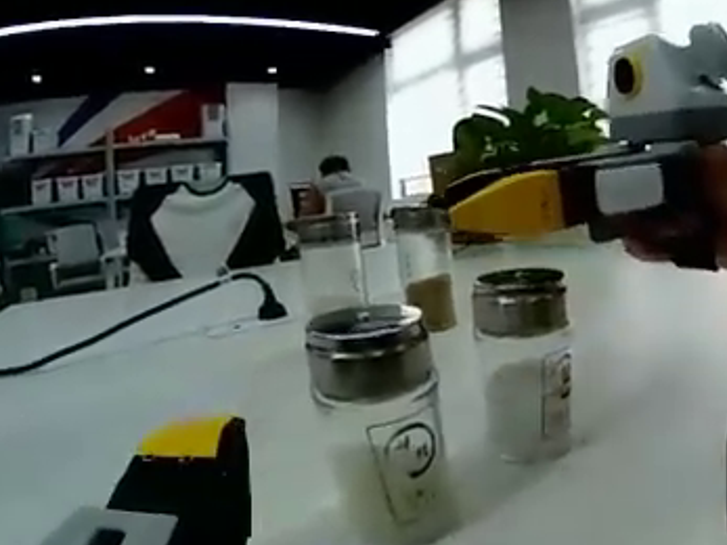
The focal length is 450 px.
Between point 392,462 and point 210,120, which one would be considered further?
point 210,120

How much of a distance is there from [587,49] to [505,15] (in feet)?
2.56

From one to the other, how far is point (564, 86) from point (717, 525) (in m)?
2.87

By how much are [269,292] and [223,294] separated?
10.51 inches

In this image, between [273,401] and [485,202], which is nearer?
[485,202]

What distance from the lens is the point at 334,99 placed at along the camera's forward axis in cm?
528.2

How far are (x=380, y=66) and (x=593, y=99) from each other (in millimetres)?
2637

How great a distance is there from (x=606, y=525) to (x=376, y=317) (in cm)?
11.7

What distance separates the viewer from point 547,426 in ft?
0.58

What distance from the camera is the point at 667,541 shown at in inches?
4.19

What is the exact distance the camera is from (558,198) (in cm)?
17.1

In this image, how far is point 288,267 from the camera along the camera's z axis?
1.04 meters

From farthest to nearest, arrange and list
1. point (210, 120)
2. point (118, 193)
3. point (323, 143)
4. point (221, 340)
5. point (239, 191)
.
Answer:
1. point (323, 143)
2. point (210, 120)
3. point (118, 193)
4. point (239, 191)
5. point (221, 340)

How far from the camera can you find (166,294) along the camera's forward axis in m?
0.81

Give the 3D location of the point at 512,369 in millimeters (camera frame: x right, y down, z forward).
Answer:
(62, 43, 178)

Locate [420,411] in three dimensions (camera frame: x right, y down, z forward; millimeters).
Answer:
(17, 46, 139)

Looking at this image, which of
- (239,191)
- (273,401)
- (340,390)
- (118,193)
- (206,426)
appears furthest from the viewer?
(118,193)

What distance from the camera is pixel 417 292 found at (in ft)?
1.38

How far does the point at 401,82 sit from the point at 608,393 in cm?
430.6

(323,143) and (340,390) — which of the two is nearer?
(340,390)

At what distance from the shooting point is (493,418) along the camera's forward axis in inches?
7.55

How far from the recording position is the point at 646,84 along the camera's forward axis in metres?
0.18

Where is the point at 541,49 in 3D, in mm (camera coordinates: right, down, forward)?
(1128, -1506, 2503)
